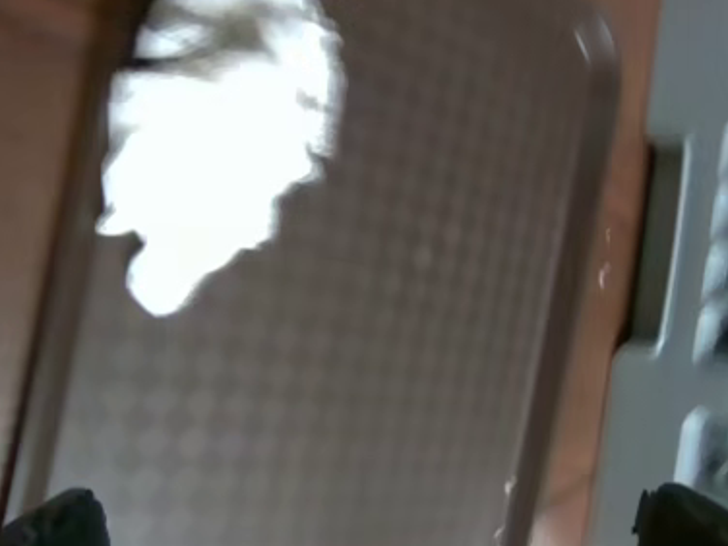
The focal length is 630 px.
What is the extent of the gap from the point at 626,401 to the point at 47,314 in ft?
1.20

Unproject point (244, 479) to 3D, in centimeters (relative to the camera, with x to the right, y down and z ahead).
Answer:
(-5.6, 9.7, 29.1)

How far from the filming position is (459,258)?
1.162 ft

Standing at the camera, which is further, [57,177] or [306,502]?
[306,502]

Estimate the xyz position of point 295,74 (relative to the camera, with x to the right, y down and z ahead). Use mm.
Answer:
(-32, -91, 293)

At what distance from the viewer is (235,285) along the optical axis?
282 mm

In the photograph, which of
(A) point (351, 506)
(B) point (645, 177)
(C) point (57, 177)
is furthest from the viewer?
(B) point (645, 177)

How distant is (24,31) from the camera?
23.4 cm

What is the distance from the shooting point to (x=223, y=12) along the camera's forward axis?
0.27m

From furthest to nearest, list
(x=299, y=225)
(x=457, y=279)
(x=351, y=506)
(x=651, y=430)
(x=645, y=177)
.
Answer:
(x=645, y=177), (x=651, y=430), (x=457, y=279), (x=351, y=506), (x=299, y=225)

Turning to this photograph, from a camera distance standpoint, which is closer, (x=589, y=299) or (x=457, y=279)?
(x=457, y=279)

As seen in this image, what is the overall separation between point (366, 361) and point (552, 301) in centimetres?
14.3

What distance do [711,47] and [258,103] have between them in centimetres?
30.8

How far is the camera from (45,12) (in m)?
0.24

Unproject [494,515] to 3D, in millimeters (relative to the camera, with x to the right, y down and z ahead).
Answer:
(81, 151, 382)

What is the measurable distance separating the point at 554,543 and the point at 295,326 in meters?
0.26

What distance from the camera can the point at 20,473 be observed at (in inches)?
9.38

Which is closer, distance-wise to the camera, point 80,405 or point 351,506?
point 80,405

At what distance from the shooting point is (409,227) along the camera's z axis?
1.096 ft

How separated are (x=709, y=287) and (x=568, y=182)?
11.2 centimetres

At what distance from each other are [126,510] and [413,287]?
6.87 inches

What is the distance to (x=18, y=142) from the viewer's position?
23.5 cm

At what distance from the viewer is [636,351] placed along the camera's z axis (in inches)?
17.02
